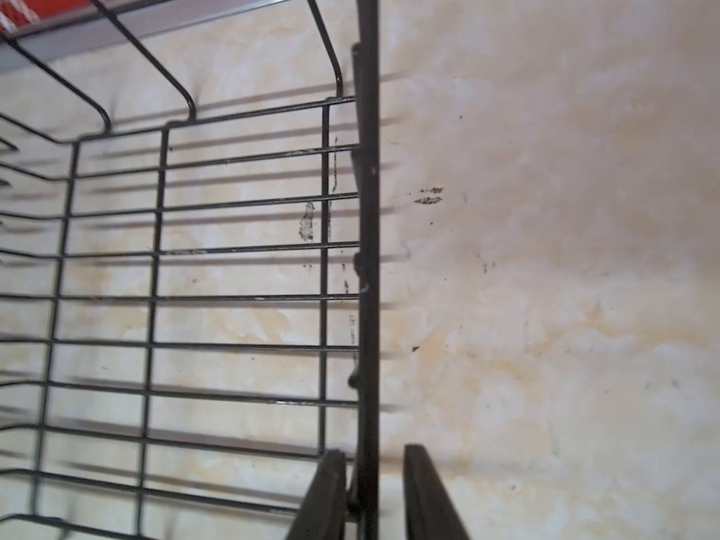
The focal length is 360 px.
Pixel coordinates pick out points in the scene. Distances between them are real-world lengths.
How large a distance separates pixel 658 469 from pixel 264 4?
34.3cm

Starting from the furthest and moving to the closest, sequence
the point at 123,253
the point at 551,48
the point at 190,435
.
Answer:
the point at 123,253
the point at 190,435
the point at 551,48

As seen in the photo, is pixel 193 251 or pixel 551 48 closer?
pixel 551 48

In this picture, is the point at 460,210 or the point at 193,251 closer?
the point at 460,210

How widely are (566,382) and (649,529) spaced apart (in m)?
0.07

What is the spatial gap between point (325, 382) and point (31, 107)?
0.33 meters

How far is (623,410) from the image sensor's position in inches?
6.38

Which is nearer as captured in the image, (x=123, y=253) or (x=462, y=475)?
(x=462, y=475)

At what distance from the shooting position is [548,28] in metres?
0.20

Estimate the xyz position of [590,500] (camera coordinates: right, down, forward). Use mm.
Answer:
(109, 102, 162)

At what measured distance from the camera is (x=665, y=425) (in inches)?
6.17

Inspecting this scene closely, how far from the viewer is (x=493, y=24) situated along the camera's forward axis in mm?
204

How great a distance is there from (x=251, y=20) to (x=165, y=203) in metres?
0.13

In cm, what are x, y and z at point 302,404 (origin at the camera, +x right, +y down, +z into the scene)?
(-3.3, 7.3, 20.8)

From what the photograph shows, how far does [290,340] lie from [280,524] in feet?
0.32

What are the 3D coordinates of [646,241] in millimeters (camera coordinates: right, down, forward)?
(140, -13, 168)

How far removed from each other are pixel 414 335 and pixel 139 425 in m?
0.19

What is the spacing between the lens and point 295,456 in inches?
8.09

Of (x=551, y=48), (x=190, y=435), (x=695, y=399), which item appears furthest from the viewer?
(x=190, y=435)

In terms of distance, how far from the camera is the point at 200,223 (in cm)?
24.4

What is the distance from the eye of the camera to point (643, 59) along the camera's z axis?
17.9 cm

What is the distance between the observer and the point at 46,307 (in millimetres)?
275

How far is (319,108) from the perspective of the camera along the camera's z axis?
0.753ft
